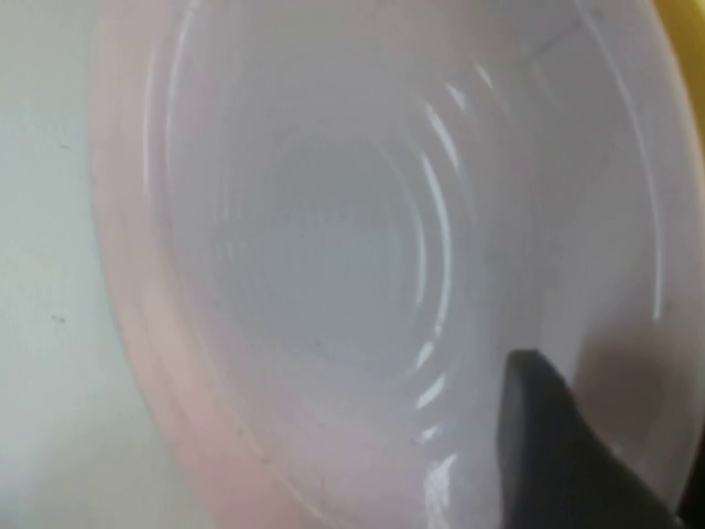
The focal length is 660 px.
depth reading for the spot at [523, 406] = 9.8 centimetres
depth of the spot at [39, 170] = 30.4 centimetres
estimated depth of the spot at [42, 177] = 30.3 centimetres
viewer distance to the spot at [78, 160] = 29.0 centimetres
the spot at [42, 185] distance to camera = 30.4 centimetres
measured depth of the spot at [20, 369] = 33.1 centimetres
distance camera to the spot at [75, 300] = 30.6 centimetres
